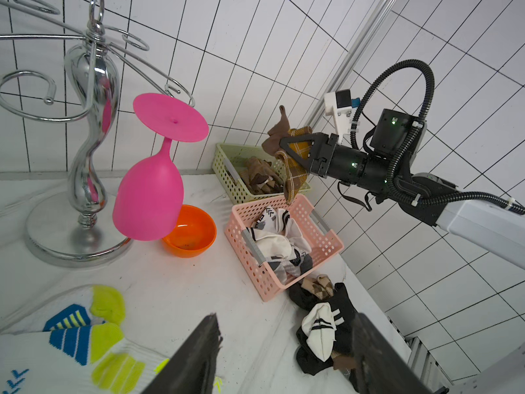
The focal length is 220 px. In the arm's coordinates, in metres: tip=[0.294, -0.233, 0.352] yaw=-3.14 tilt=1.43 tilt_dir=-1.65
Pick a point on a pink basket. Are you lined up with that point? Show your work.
Pink basket: pixel (259, 273)
Where the gripper would land if lowered straight down: below the image
Error right in the image ≈ 0.119 m
Error up in the image ≈ 0.247 m
Image right, in the arm's axes = (cos(yaw), sin(yaw)) = (cos(-3.14), sin(-3.14)) = (-1.000, -0.002)
Image up, in the arm's axes = (-sin(yaw), cos(yaw)) = (0.002, -1.000)
Move = error right × image right + error up × image up = 0.119 × (-1.000, -0.002) + 0.247 × (0.002, -1.000) = (-0.119, -0.247) m
Target = tip + move = (0.294, -0.233) + (-0.119, -0.247) = (0.175, -0.480) m
Length of the move = √((-0.119)² + (-0.247)²) = 0.274 m
Lined up (within 0.02 m)? 0.274 ≥ 0.02, so no
